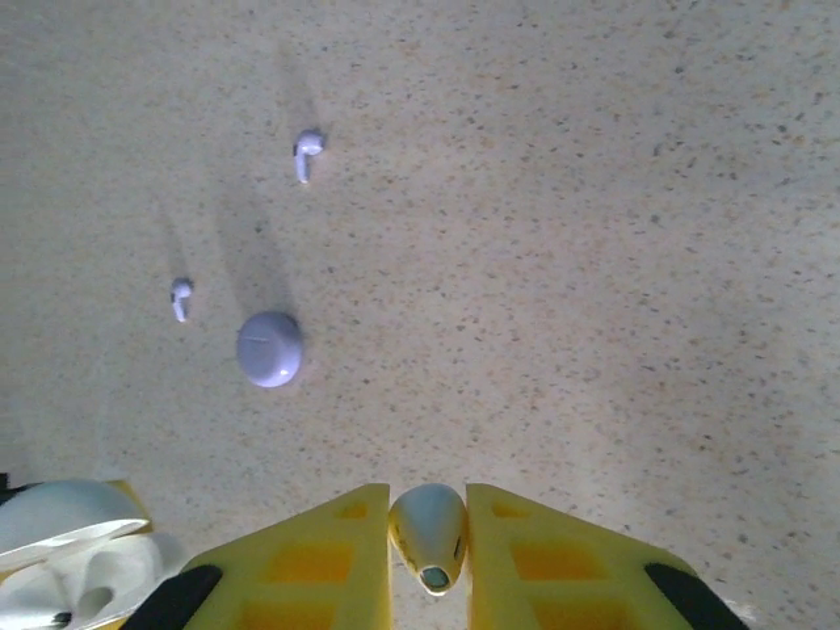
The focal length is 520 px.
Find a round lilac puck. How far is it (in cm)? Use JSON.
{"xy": [269, 348], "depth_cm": 32.6}
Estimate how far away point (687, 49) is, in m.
0.228
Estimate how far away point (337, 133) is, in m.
0.325
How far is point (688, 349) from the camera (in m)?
0.228
